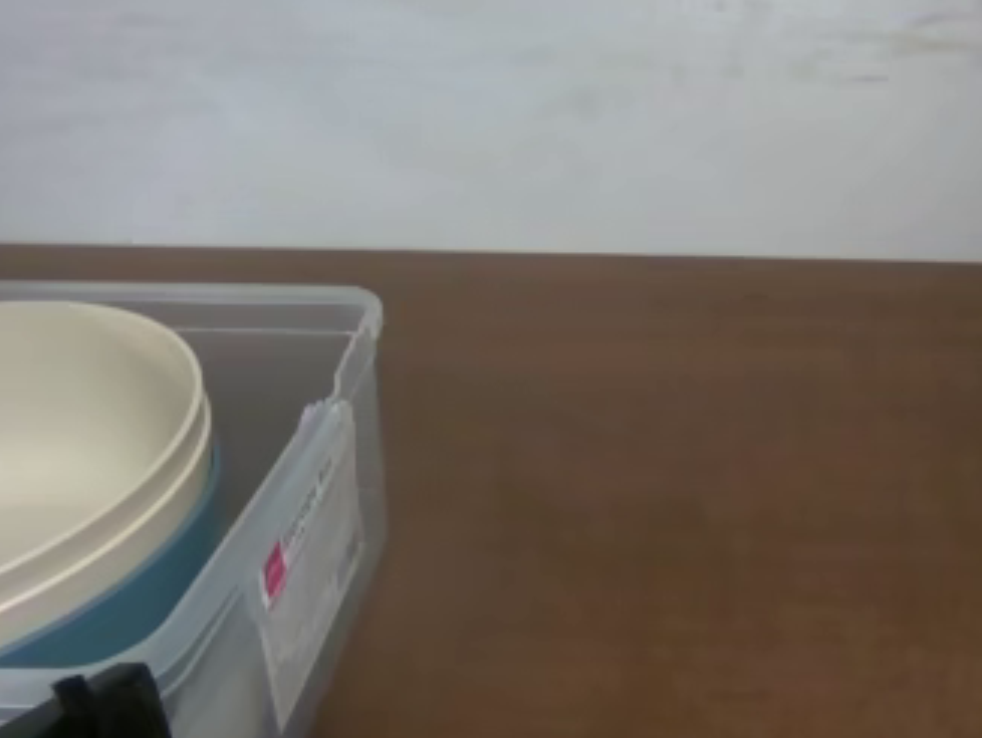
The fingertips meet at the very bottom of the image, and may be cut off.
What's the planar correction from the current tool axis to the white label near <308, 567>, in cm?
9.7 centimeters to the left and 10.2 centimeters down.
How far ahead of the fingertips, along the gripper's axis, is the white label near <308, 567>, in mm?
Approx. 161 millimeters.
